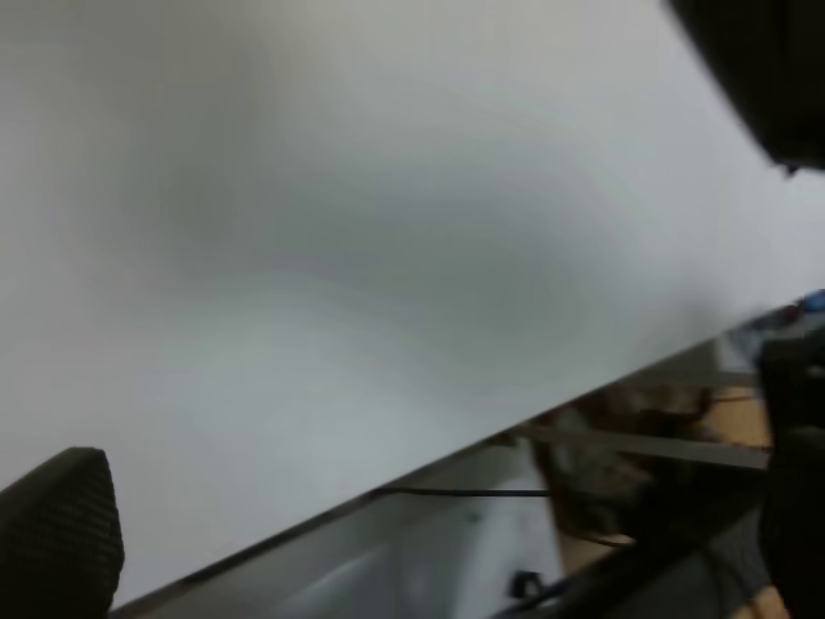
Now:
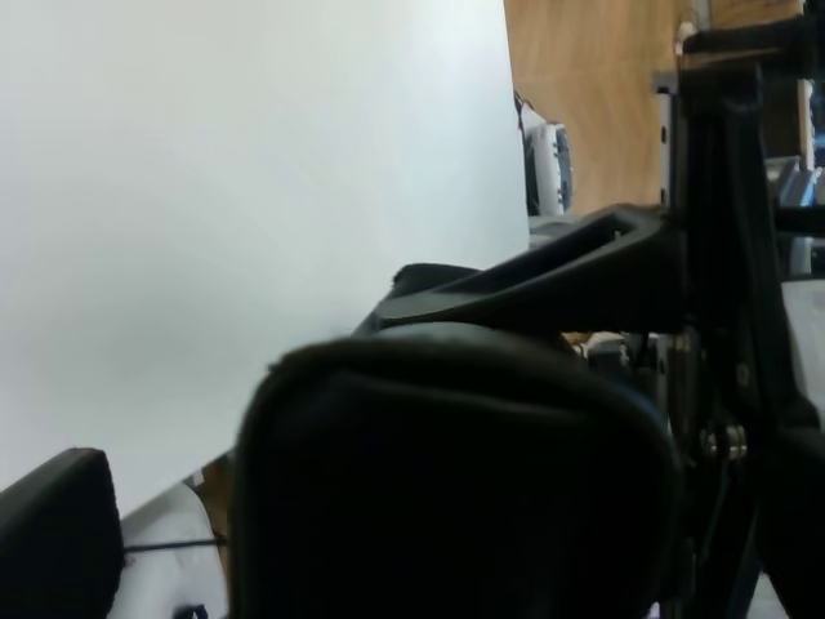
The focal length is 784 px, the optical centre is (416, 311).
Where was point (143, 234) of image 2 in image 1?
[504, 194]
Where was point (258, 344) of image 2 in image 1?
[602, 305]
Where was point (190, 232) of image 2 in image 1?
[542, 195]
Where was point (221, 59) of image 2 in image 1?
[573, 40]
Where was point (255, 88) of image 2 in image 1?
[604, 65]
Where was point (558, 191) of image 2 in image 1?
out of view
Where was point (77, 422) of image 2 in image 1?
[449, 351]
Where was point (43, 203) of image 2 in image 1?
[427, 163]
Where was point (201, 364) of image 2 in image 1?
[551, 316]
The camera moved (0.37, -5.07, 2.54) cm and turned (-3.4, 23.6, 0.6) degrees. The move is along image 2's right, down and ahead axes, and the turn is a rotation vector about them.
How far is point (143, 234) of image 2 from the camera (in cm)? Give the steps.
Same point in image 1: (504, 194)
Lens distortion: small
Without the rotation = (504, 194) rotated by (3.4, -23.6, -0.6) degrees = (171, 140)
Disparity in y = 140 - 234 = -94 px
Pixels from centre = 140 - 311 = -171 px
Depth = (focal length * move down - pixels from centre * move ahead) / disparity = (784 * (-5.07) - (-171) * 2.54) / (-94) = (-3974.88 - (-434.34)) / (-94) = -3540.54 / (-94) = 37.7 cm
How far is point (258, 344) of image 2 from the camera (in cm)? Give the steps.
Same point in image 1: (602, 305)
Lens distortion: small
Without the rotation = (602, 305) rotated by (3.4, -23.6, -0.6) degrees = (274, 258)
Disparity in y = 258 - 344 = -86 px
Pixels from centre = 258 - 311 = -53 px
Depth = (focal length * move down - pixels from centre * move ahead) / disparity = (784 * (-5.07) - (-53) * 2.54) / (-86) = (-3974.88 - (-134.62)) / (-86) = -3840.26 / (-86) = 44.7 cm
